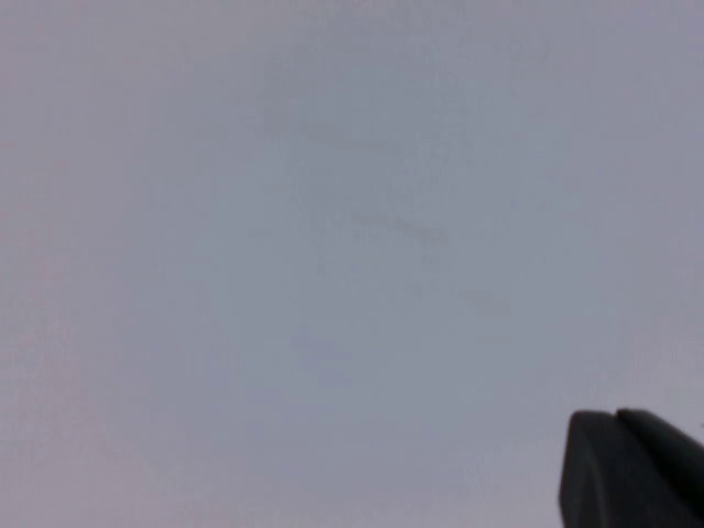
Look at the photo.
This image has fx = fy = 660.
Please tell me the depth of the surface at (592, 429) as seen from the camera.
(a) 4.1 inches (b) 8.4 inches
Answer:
a
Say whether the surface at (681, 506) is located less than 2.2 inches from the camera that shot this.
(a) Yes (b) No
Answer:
b
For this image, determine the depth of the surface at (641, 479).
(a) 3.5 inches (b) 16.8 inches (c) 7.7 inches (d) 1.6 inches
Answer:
a
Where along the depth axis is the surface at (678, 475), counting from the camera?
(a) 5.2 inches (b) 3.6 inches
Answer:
b
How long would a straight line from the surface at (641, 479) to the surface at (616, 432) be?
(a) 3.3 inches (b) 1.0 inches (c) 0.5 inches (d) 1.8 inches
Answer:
c
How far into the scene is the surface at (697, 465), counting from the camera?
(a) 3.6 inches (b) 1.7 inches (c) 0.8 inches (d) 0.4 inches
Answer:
a
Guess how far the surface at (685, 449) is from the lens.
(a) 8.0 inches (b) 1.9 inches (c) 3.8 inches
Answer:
c
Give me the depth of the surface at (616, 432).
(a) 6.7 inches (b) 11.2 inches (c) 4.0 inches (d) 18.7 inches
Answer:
c
